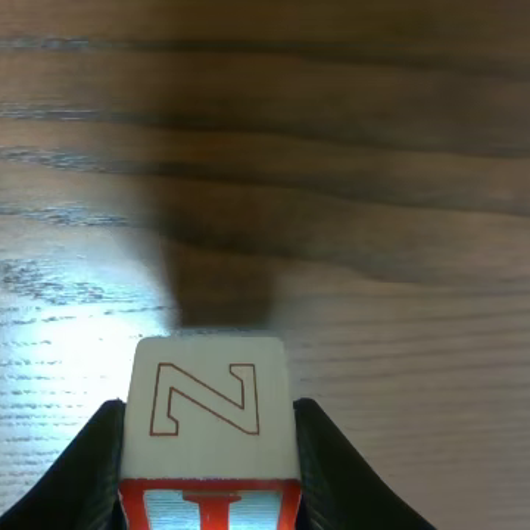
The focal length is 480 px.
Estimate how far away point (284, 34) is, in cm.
10.7
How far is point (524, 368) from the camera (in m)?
0.135
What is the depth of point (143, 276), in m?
0.124
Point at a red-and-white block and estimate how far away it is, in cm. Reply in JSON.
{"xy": [211, 476], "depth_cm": 7.9}
